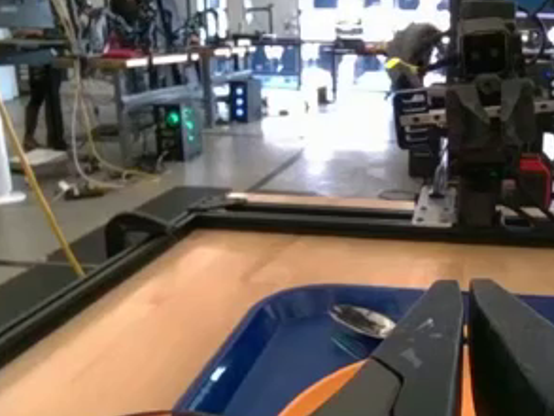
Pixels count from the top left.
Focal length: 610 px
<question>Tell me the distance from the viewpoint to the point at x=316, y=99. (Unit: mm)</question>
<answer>~5800 millimetres</answer>
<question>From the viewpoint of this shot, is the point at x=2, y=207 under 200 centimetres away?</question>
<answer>no</answer>
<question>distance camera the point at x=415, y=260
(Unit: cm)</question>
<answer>~68.5 centimetres</answer>
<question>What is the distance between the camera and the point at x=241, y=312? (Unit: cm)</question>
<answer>~58.1 centimetres</answer>
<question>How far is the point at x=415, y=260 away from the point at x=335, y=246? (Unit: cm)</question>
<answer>~10.3 centimetres</answer>
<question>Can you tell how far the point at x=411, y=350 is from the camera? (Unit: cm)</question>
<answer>~7.4 centimetres</answer>
